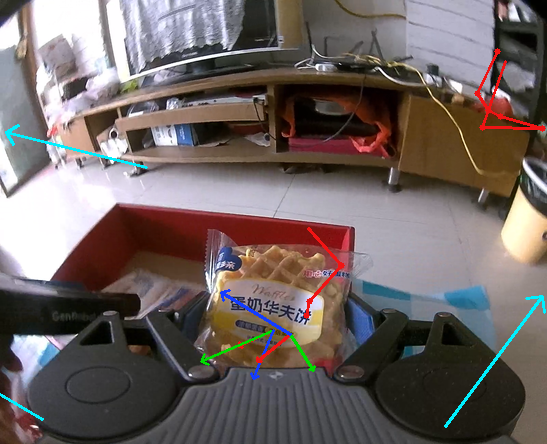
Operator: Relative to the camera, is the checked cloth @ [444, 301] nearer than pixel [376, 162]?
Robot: yes
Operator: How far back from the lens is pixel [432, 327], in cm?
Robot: 7
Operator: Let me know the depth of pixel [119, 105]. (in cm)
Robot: 82
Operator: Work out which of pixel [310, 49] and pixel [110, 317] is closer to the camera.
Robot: pixel [110, 317]
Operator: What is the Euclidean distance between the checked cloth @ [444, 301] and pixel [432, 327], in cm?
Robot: 22
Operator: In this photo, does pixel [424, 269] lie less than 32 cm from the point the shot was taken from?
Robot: no
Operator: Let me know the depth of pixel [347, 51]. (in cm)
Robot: 80
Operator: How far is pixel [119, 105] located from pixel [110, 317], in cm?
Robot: 112
